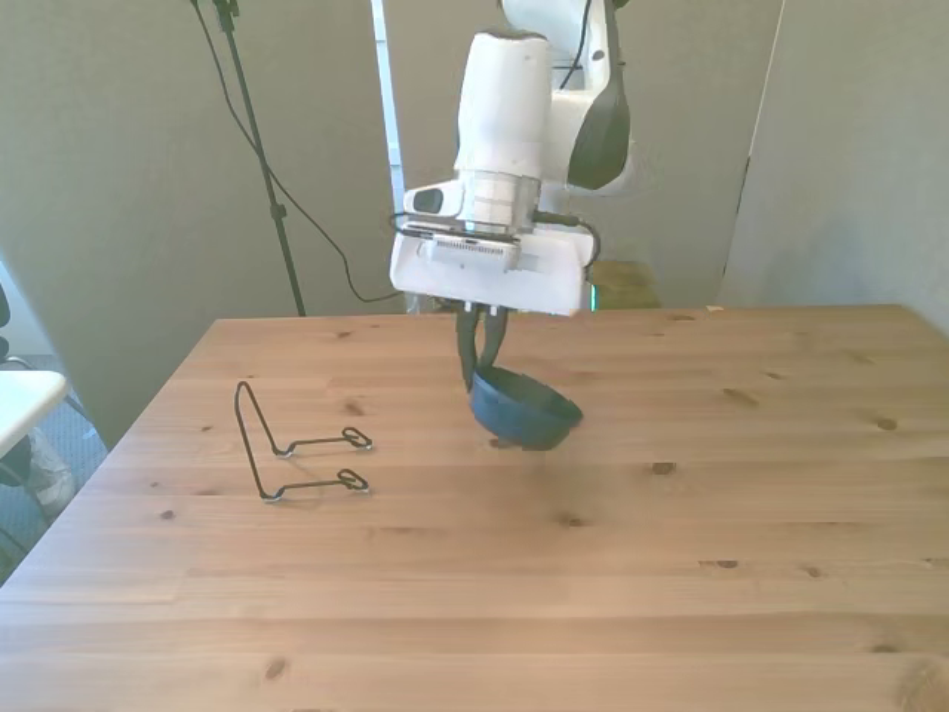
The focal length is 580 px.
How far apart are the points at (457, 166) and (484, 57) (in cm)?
9.5
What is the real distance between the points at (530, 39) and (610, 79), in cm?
14.6
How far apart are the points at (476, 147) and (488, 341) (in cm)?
18.8
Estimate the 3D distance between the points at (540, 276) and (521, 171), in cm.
9.9
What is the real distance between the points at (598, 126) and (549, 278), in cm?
16.3
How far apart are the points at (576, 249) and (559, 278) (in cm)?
3.0
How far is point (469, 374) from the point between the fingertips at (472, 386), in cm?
1.9
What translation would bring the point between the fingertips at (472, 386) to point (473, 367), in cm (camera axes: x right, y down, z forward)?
0.2, -2.1, -1.7
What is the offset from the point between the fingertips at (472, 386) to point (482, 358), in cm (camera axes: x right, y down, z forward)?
1.1, -3.0, -2.2
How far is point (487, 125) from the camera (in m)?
0.52
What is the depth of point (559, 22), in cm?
68.0
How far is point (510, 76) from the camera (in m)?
0.51
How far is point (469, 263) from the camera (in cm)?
57.6
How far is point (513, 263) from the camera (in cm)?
56.6
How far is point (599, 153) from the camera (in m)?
0.58
